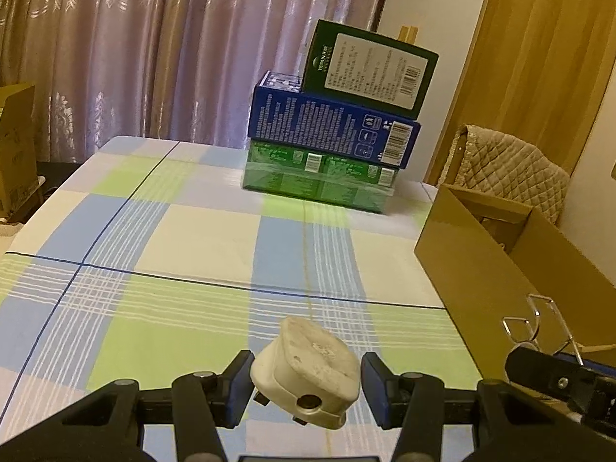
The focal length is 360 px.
Operator: Planning a pinch grasp: is the white three-pin plug narrower than the 70 mm finger gap? Answer yes or no.
Robot: Yes
Operator: what is distance of the checked tablecloth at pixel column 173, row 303 to the camera
Robot: About 377 mm from the camera.
Operator: Please tell me the depth of the white three-pin plug as seen from the camera.
Robot: About 128 mm from the camera.
